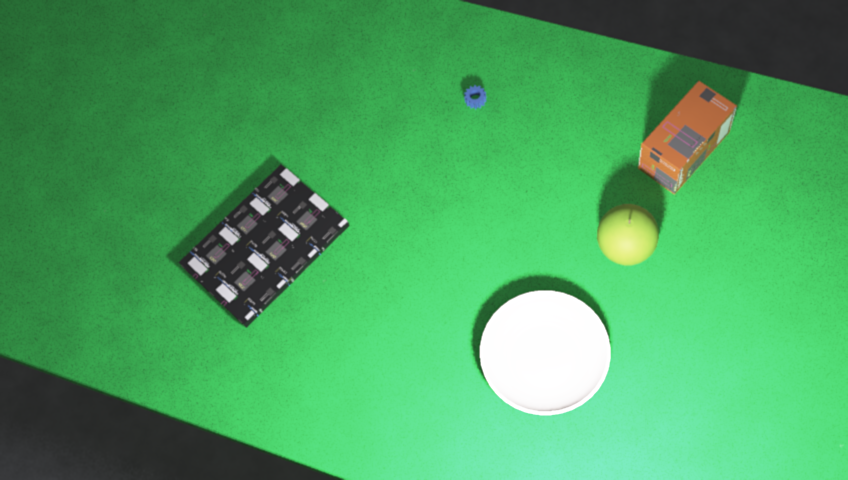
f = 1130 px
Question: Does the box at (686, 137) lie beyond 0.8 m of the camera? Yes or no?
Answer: Yes

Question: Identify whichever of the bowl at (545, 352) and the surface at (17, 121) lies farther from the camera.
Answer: The surface at (17, 121)

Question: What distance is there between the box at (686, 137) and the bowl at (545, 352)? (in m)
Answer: Roughly 0.34 m

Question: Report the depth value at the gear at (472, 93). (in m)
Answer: Roughly 1.64 m

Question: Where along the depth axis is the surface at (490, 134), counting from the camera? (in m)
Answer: Roughly 1.62 m

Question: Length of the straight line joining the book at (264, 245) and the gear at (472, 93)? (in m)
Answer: Roughly 0.37 m

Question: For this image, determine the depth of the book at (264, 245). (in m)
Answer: Roughly 1.58 m

